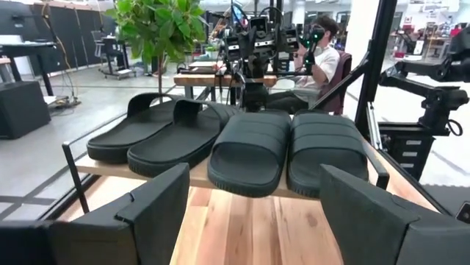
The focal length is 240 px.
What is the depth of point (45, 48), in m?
3.502
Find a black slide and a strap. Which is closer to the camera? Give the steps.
Black slide: pixel (245, 165), depth ≈ 29.0 cm
Strap: pixel (139, 103), depth ≈ 45.7 cm
Depths: 29.0 < 45.7
Closer to the camera: black slide
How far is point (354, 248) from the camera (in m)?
0.080
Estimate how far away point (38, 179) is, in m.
2.029
